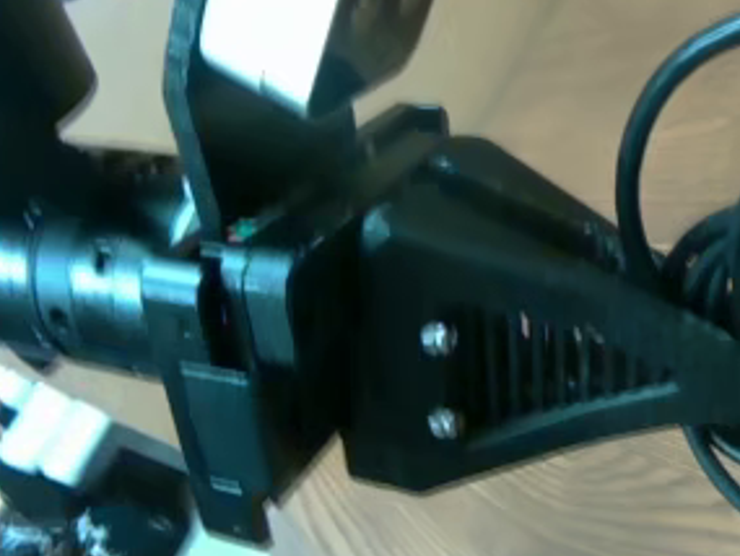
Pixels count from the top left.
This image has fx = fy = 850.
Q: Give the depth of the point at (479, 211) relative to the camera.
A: 17.7 cm.
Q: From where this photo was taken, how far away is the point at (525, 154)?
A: 93.8 cm.
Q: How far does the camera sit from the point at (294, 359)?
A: 15.4 cm.
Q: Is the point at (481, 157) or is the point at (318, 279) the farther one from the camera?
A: The point at (481, 157).
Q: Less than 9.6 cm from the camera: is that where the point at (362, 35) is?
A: No.
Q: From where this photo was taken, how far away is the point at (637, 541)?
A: 51.4 cm.
